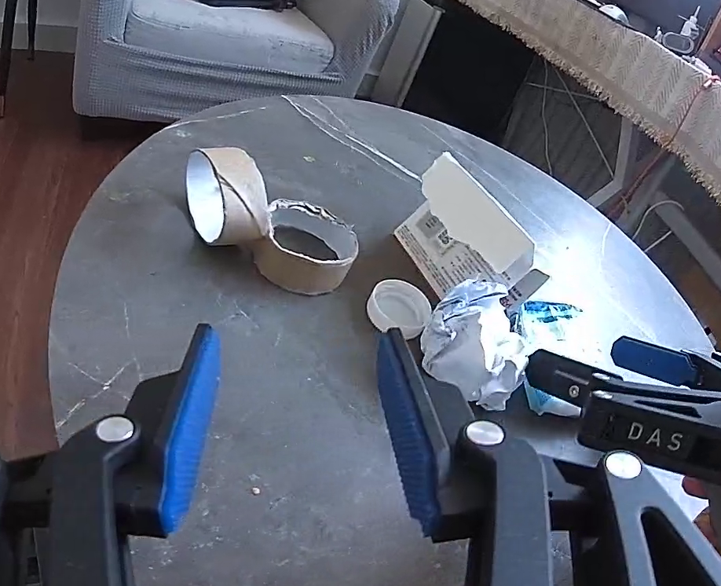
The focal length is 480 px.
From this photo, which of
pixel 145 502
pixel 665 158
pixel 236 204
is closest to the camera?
pixel 145 502

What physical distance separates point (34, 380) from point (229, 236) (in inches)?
24.07

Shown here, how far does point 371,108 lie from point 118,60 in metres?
0.718

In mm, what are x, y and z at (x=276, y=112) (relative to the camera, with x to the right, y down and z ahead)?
(-61, -133, 336)

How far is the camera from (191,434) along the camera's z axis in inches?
3.45

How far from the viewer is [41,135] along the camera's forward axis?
0.946 metres

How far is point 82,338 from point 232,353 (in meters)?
0.060

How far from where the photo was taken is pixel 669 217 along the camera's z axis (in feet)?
3.458

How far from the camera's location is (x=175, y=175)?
0.246 m

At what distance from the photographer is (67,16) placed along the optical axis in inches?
44.84

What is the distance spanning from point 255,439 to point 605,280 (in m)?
0.305

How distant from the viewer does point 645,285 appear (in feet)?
1.247

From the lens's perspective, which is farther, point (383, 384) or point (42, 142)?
point (42, 142)

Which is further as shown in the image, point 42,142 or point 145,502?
point 42,142

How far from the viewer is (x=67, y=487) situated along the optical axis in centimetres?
6.1

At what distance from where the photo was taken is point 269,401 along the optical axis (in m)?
0.180

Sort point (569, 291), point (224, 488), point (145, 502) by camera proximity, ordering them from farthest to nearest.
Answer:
1. point (569, 291)
2. point (224, 488)
3. point (145, 502)

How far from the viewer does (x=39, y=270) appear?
28.58 inches

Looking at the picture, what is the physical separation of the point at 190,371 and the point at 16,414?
0.665 metres

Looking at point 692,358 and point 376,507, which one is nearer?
point 376,507

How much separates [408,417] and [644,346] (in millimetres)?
218

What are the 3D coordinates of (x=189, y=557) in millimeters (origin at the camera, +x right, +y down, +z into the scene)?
(-49, 85, 128)

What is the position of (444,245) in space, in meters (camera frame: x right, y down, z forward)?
(0.047, -0.025, 0.262)
